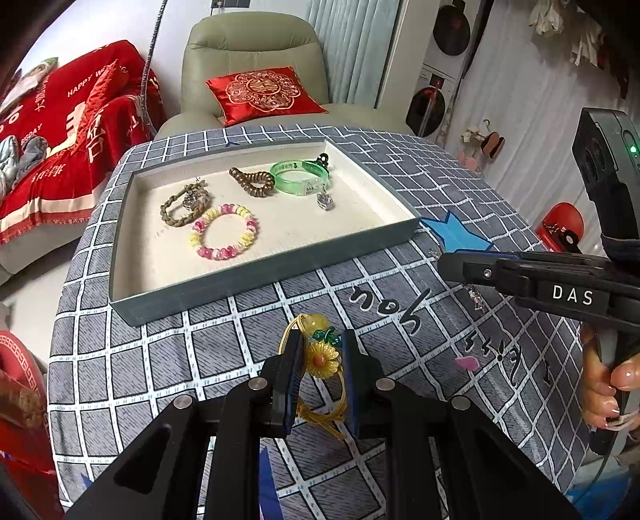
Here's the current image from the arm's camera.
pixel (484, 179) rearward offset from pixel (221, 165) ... 160 cm
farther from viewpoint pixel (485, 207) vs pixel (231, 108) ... pixel (231, 108)
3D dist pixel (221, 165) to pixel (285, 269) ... 21 cm
